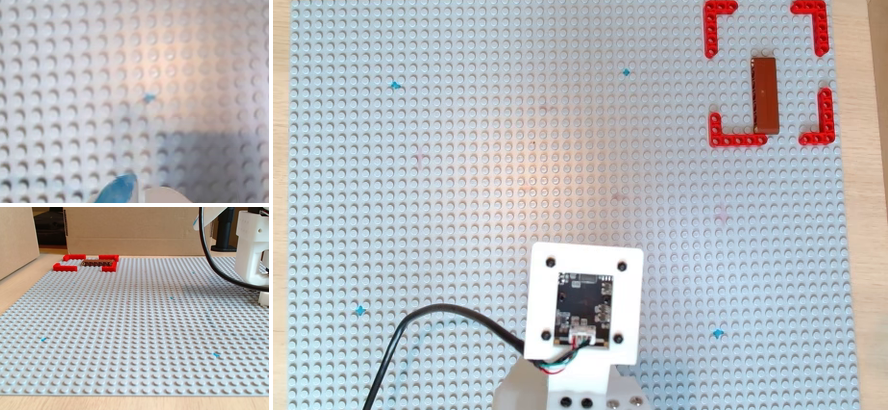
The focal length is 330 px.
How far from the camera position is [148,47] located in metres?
0.237

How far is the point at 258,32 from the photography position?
235 mm

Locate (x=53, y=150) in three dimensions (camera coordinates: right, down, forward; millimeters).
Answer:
(-57, 35, 238)

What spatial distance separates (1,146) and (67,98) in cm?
5.8

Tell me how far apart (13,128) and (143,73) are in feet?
0.328

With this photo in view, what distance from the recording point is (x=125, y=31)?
0.785 feet

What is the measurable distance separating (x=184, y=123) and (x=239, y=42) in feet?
0.225

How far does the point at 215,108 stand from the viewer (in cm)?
23.1

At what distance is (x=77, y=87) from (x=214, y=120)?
0.099 metres

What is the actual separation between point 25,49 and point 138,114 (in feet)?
0.304

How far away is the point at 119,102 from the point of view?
0.775 feet

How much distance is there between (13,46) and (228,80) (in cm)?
15.4

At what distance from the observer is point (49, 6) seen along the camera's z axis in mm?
244

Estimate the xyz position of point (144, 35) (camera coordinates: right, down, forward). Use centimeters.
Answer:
(0.8, -4.6, 23.7)

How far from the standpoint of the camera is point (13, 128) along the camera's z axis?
0.788 ft

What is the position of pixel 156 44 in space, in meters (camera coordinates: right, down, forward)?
(0.016, -0.040, 0.237)

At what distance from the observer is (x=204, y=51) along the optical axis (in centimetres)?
23.5

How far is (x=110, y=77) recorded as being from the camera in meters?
0.238
